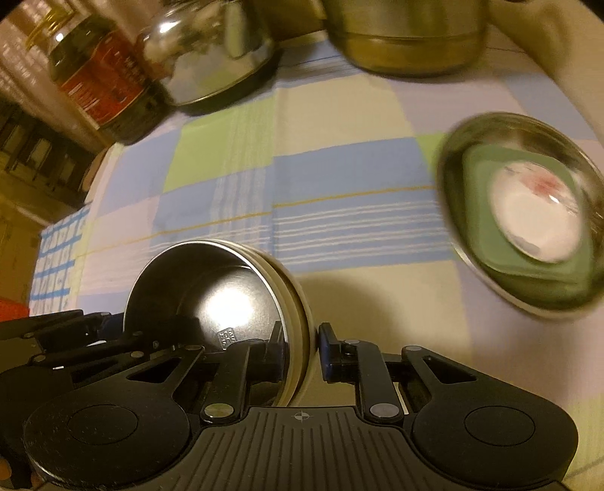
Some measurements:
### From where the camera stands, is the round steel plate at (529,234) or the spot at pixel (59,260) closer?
Should be the round steel plate at (529,234).

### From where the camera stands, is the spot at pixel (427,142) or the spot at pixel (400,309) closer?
Should be the spot at pixel (400,309).

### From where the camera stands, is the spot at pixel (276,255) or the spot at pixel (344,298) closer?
Should be the spot at pixel (344,298).

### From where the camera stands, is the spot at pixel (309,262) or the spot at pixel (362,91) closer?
Should be the spot at pixel (309,262).

